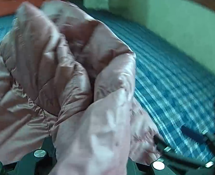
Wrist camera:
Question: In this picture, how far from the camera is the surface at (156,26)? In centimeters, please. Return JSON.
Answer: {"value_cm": 91.4}

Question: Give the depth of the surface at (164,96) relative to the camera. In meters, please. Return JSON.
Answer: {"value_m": 0.435}

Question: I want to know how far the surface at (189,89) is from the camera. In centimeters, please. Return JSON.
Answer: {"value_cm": 49.1}

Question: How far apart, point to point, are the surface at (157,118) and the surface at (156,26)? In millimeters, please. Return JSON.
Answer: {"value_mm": 761}

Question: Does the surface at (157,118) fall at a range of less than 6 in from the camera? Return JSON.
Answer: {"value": false}

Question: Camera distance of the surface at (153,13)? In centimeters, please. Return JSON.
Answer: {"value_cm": 89.7}

